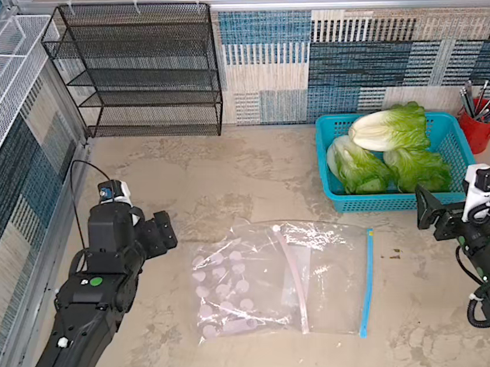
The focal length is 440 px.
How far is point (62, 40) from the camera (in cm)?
94.2
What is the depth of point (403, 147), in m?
1.04
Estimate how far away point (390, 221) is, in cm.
103.5
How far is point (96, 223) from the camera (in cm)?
59.8
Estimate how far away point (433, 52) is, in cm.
110.1
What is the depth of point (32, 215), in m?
1.03
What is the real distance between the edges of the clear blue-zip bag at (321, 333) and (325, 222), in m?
0.24
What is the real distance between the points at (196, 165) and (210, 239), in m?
0.23
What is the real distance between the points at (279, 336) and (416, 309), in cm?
28.8
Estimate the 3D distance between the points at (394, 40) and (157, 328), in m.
0.84
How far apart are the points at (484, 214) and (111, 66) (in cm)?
91.2
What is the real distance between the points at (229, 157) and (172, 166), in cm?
14.9
